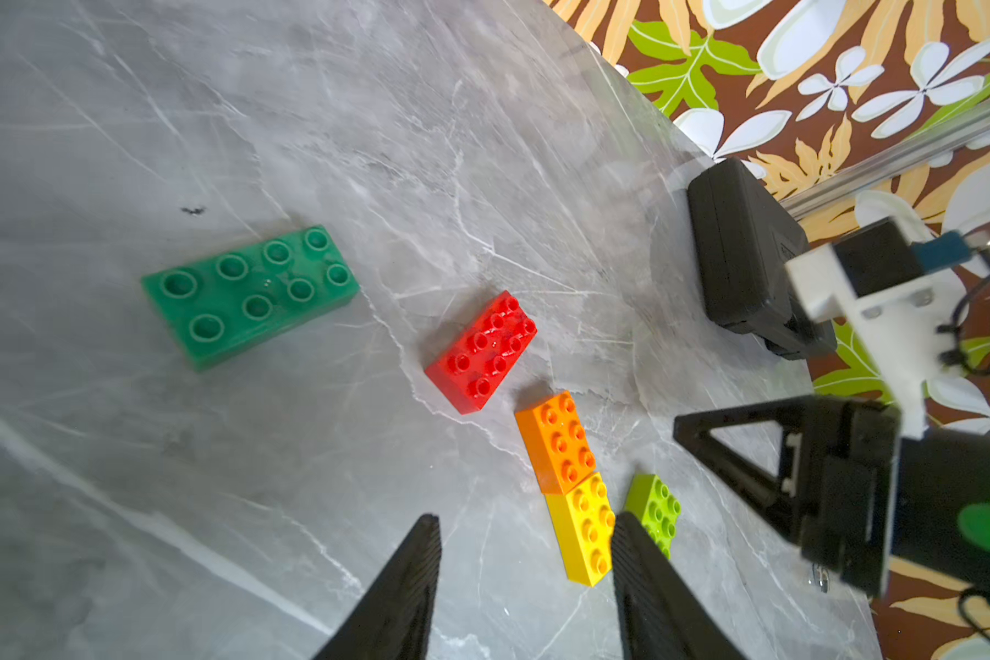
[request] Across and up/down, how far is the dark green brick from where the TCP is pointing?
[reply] Left by 10.5 cm / up by 3.5 cm
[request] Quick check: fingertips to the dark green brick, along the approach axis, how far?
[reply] 6.8 cm
